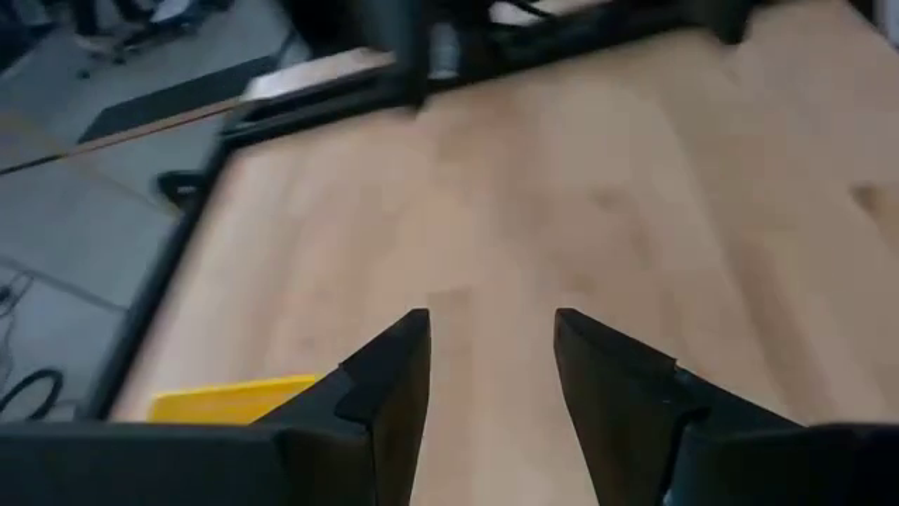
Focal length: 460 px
> camera to the yellow tray located at (232, 405) distance pls
Use inches. Format: JSON
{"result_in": 13.0}
> Which way, up or down in the wrist camera picture, should the jaws move so they point straight at the yellow tray located at (232, 405)? Format: JSON
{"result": "down"}
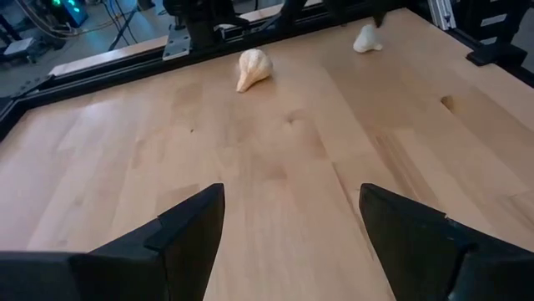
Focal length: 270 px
> camera to the whitish garlic bulb located at (254, 62) distance pls
Use inches. Format: JSON
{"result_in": 14.7}
> Which way, up or down in the wrist camera picture, should the jaws move so they point straight at the whitish garlic bulb located at (254, 62)? Format: JSON
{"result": "up"}
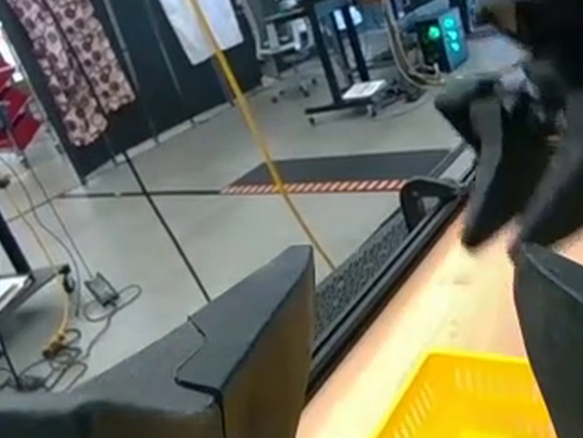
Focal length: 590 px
> camera to the yellow basket located at (470, 393) distance pls
Use inches. Format: JSON
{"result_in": 14.5}
> Which way, up or down in the wrist camera picture, should the jaws move so they point straight at the yellow basket located at (470, 393)? Format: JSON
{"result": "down"}
